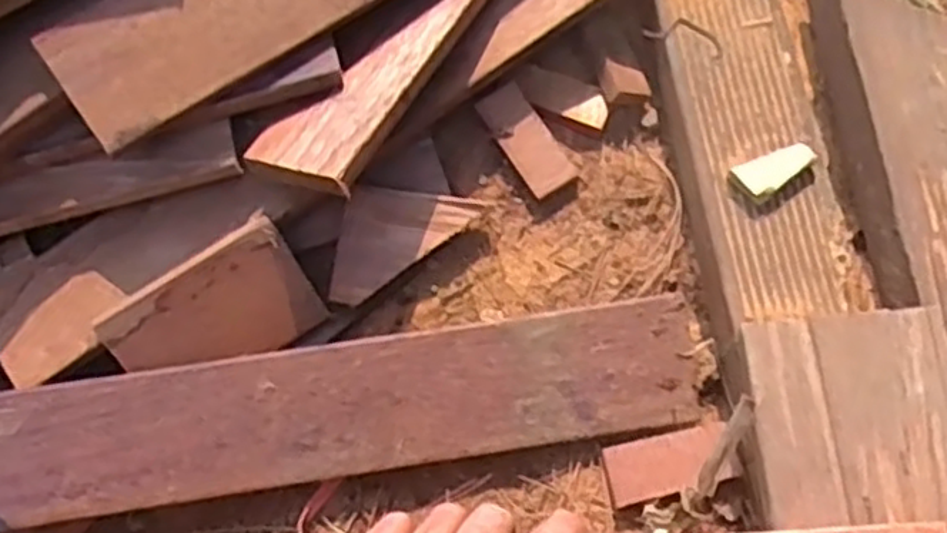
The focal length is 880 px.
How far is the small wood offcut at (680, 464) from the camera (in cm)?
43.9
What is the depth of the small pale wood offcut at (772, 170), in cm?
44.6
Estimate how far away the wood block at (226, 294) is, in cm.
45.5
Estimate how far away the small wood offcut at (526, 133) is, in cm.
49.4
